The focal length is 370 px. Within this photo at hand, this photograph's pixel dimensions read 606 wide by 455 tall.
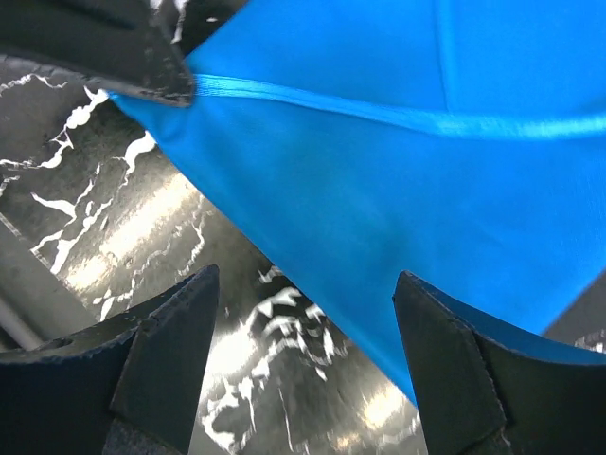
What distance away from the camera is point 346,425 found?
0.197 metres

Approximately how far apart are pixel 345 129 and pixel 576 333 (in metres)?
0.169

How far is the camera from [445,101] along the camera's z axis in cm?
18.6

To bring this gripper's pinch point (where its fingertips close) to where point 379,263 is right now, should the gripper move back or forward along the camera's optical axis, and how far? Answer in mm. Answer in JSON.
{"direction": "forward", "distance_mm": 28}

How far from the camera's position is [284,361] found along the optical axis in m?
0.195

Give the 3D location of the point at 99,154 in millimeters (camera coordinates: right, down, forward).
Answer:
(-106, -40, 188)

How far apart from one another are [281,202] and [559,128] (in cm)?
14.9

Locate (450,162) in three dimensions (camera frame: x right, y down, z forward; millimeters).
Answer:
(72, -34, 185)

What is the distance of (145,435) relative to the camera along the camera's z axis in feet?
0.280

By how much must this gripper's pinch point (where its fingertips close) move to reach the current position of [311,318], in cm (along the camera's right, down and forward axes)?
(0.4, 2.7, 4.6)

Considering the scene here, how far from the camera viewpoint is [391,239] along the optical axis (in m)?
0.178

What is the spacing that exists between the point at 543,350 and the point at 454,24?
17.4 cm

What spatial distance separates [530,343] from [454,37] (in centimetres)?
16.6

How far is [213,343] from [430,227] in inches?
4.92

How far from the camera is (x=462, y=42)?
186 mm

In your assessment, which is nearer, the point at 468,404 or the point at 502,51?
the point at 468,404

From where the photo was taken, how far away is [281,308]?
0.194 m

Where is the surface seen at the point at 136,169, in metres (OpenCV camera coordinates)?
(-0.087, -0.032, 0.190)

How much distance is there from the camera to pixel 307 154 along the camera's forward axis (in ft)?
0.570

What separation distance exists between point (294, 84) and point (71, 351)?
0.144m

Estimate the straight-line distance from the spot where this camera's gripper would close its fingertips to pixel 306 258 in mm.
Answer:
27

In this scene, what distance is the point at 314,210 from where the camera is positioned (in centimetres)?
17.4

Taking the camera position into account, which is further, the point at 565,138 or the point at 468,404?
the point at 565,138

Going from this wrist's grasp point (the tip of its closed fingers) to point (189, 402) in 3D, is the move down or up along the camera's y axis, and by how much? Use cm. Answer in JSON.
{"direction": "down", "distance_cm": 3.4}
